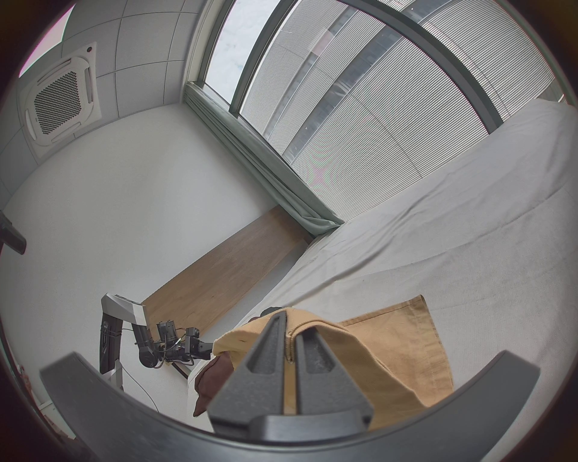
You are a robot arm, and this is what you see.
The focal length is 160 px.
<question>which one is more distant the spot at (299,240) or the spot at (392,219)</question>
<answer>spot at (299,240)</answer>
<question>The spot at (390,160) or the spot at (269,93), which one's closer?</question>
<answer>spot at (390,160)</answer>
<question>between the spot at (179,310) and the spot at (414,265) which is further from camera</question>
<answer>spot at (179,310)</answer>
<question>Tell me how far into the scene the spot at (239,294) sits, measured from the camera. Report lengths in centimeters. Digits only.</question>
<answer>98.5</answer>
